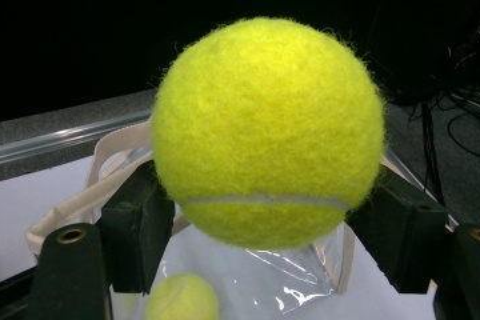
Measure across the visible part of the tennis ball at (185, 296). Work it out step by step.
Real span ≈ 6.1 cm
Endpoints: (148, 296), (216, 296)
Span in the image = 216 - 148 = 68 px
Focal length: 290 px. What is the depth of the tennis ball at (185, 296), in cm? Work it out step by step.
Depth = focal length * real span / span in the image = 290 * 6.1 / 68 = 26.0 cm
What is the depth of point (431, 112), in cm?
144.2
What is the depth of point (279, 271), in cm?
32.6
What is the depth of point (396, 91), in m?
1.474
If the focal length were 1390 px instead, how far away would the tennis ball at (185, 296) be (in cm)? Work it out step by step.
Depth = focal length * real span / span in the image = 1390 * 6.1 / 68 = 124.7 cm
